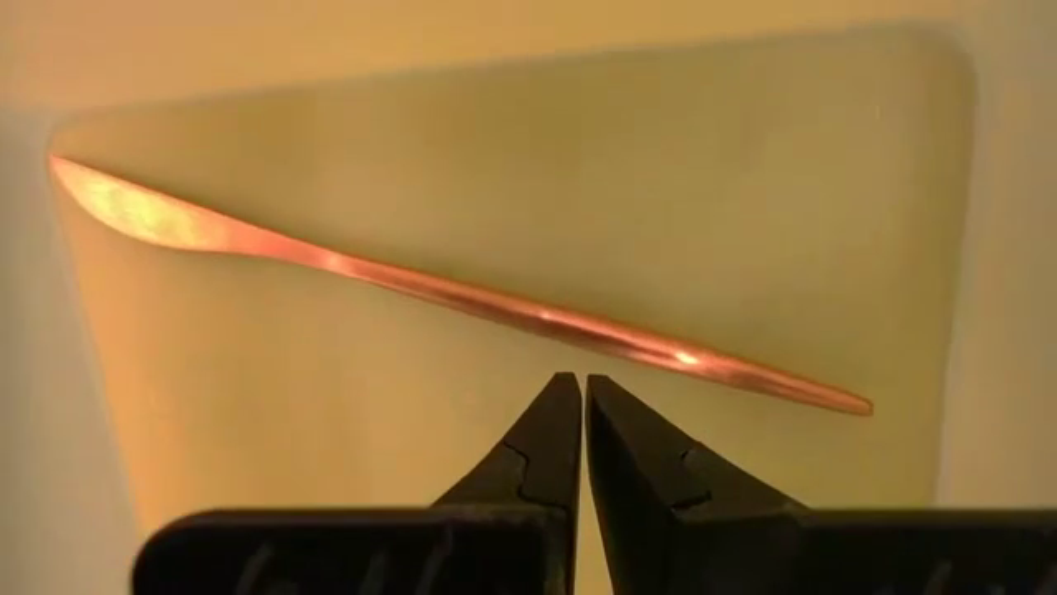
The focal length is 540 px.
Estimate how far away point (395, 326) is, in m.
0.149
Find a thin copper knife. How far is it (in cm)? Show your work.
Position in the image: (463, 298)
Endpoints: (67, 189), (751, 391)
Apparent size = √((751 - 67)² + (391 - 189)²) = 713 px
True size ≈ 19.8 cm
Distance from the camera = focal length · true size / apparent size = 540 · 19.8 / 713 = 15.0 cm
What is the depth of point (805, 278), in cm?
13.1
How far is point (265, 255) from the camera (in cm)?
14.7
